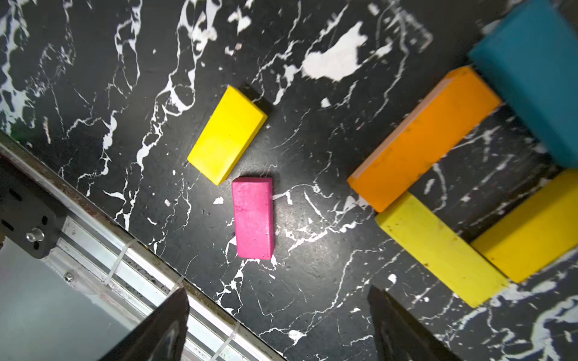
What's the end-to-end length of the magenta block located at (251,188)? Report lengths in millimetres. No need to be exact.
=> 62 millimetres
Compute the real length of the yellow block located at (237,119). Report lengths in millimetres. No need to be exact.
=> 61 millimetres
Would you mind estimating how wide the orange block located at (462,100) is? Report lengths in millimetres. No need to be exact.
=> 31 millimetres
